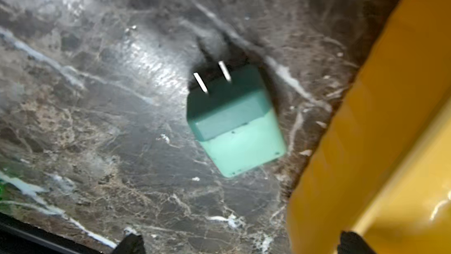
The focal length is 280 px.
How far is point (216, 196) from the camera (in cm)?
19.8
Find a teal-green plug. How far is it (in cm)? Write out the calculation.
Pixel: (232, 118)
Endpoints: (216, 79), (252, 167)
Size in the image = √((252 - 216)² + (167 - 79)²) = 95 px
Physical size ≈ 5.0 cm
Distance = focal length · physical size / size in the image = 280 · 5.0 / 95 = 14.7 cm
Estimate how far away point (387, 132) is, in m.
0.122
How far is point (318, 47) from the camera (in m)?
0.152
